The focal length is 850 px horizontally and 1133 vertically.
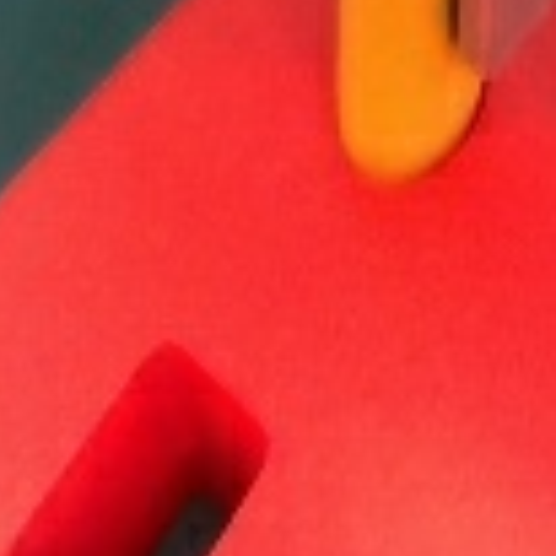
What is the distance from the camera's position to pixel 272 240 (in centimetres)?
15.3

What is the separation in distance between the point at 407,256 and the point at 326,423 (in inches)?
1.09

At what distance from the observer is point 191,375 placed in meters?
0.149

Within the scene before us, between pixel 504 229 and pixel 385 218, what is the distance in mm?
22

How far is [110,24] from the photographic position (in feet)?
0.788

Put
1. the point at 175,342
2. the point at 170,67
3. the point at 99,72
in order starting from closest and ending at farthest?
1. the point at 175,342
2. the point at 170,67
3. the point at 99,72

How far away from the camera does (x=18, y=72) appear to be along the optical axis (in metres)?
0.234

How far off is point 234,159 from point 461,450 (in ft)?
0.191

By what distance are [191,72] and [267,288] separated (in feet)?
0.133

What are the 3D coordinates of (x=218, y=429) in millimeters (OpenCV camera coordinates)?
(-10, 20, 156)

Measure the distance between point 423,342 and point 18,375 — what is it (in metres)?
0.066

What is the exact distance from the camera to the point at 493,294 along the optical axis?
0.482ft

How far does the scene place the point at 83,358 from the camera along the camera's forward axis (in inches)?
5.73

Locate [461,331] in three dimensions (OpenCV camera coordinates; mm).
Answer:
(32, 7, 144)

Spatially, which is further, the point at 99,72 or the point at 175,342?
the point at 99,72

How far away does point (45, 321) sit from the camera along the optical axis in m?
0.149

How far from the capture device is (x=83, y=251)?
154mm

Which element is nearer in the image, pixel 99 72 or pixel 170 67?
pixel 170 67

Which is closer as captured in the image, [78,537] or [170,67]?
[78,537]

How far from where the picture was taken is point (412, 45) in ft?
0.436

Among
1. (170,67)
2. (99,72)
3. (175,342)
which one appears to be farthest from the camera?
(99,72)

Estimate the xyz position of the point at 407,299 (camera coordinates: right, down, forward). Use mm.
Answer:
(23, 3, 147)

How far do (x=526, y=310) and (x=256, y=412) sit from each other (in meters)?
0.048
